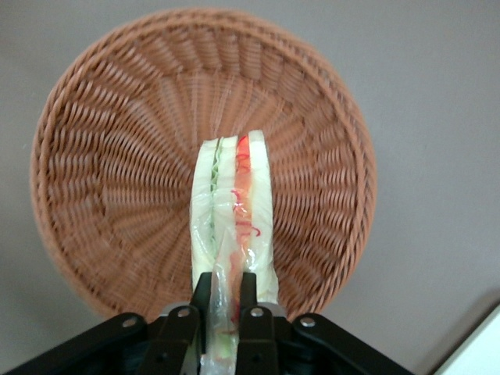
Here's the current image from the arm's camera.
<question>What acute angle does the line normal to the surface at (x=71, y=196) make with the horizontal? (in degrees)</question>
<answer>about 29°</answer>
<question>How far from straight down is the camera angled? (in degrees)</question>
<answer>about 8°</answer>
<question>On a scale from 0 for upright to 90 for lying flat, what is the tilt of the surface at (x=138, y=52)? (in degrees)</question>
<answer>about 30°</answer>
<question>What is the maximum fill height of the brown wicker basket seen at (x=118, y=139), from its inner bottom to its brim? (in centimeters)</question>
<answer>about 4.9 centimetres</answer>
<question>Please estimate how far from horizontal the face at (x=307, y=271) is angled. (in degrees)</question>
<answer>about 63°</answer>
